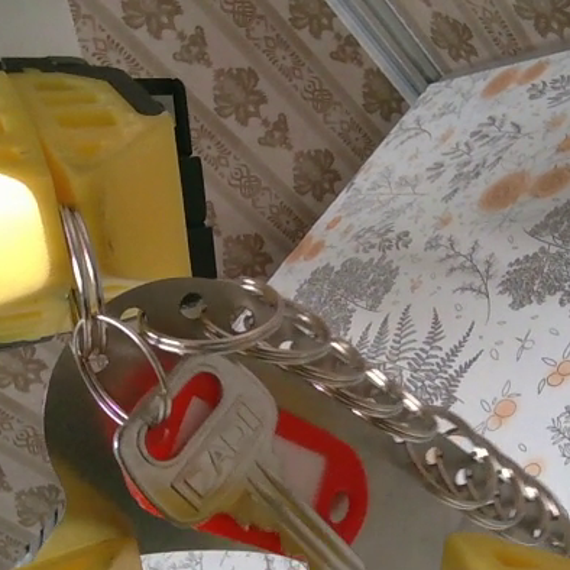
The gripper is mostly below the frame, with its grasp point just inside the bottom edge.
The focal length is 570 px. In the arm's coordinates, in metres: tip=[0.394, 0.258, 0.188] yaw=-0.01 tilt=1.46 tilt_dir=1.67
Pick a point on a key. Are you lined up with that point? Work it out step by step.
Key: at (213, 466)
Spot straight below the gripper: (292, 562)
Error right in the picture ≈ 0.006 m (measured parallel to the ground, though from here the point appears left of the landing spot)
Error up in the picture ≈ 0.002 m
Picture right, in the arm's axes = (cos(yaw), sin(yaw)) = (cos(-0.01), sin(-0.01)) = (1.000, -0.010)
Picture up, in the arm's axes = (-sin(yaw), cos(yaw)) = (0.010, 1.000)
Move = error right * picture right + error up * picture up = 0.006 * (1.000, -0.010) + 0.002 * (0.010, 1.000) = (0.006, 0.002) m
Goal = tip + move = (0.394, 0.258) + (0.006, 0.002) = (0.400, 0.260) m
Distance to move = sqrt(0.006^2 + 0.002^2) = 0.006 m
Lined up (within 0.02 m)? 0.006 < 0.02, so yes
